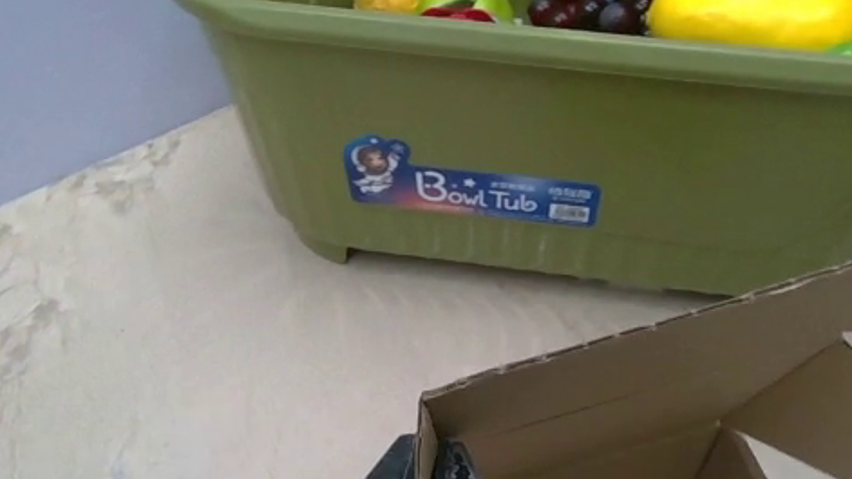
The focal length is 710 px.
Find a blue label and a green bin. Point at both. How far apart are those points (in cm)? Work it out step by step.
Blue label: pixel (384, 178), depth ≈ 33.3 cm
Green bin: pixel (715, 169), depth ≈ 29.5 cm
Gap across the image ≈ 14.3 cm
Depth gap = 33.3 - 29.5 = 3.8 cm
Total distance = sqrt(gap across the image^2 + depth gap^2) = sqrt(14.3^2 + 3.8^2) = 14.8 cm
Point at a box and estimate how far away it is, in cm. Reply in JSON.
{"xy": [574, 414], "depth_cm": 17.7}
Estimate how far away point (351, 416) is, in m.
0.351
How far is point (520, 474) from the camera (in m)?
0.219
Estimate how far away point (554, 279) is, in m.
0.404
